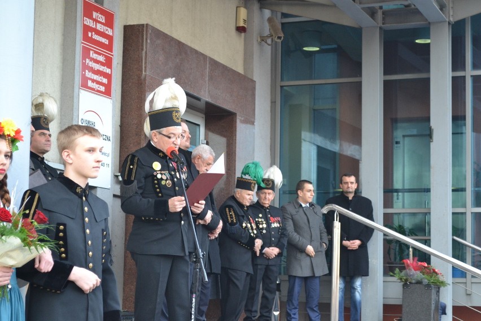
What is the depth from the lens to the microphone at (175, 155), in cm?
759.4
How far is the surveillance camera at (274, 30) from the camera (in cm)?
1603.0
